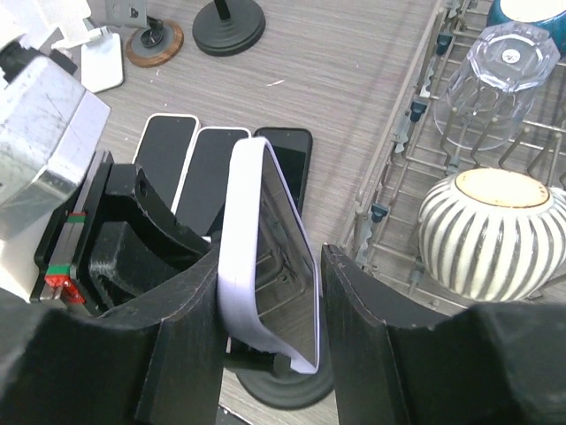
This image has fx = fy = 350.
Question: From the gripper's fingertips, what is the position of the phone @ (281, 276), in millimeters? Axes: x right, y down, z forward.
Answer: (2, 12, 11)

